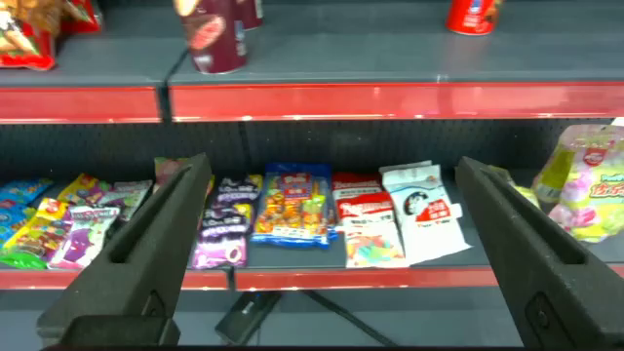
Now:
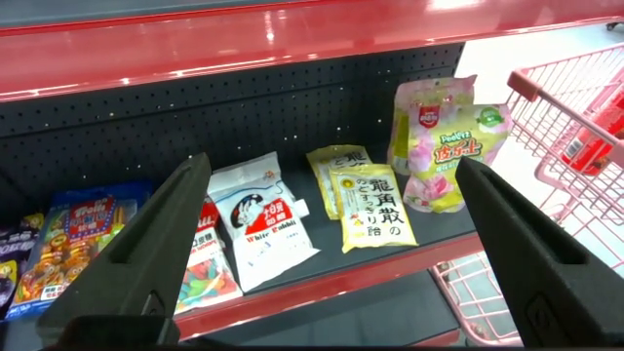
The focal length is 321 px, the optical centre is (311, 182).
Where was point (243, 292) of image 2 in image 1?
[409, 264]
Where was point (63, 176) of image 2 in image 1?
[278, 151]
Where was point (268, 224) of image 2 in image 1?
[432, 217]
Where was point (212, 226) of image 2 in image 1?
[390, 210]
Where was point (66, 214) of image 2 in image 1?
[279, 179]
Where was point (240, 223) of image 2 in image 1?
[410, 212]
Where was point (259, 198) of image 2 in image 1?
[425, 196]
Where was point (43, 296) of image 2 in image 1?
[273, 233]
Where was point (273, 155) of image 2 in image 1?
[433, 164]
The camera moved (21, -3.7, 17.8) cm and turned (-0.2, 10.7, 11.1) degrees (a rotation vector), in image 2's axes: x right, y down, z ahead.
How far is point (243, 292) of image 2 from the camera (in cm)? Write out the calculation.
Match in image 1: (409, 264)
Lens distortion: small
With the camera's turn undone = (409, 264) rotated by (0.2, -10.7, -11.1) degrees = (360, 246)
Shift in x = 360 - 243 = 117 px
Pixels from centre = 360 - 311 = 49 px
Depth = (focal length * move right - pixels from centre * move ahead) / shift = (321 * 21 - 49 * 17.8) / 117 = (6741 - 872.2) / 117 = 5868.8 / 117 = 50.2 cm
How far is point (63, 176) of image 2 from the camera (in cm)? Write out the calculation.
Match in image 1: (278, 151)
Lens distortion: small
With the camera's turn undone = (278, 151) rotated by (0.2, -10.7, -11.1) degrees = (210, 162)
Shift in x = 210 - 63 = 147 px
Pixels from centre = 210 - 311 = -101 px
Depth = (focal length * move right - pixels from centre * move ahead) / shift = (321 * 21 - (-101) * 17.8) / 147 = (6741 - (-1797.8)) / 147 = 8538.8 / 147 = 58.1 cm
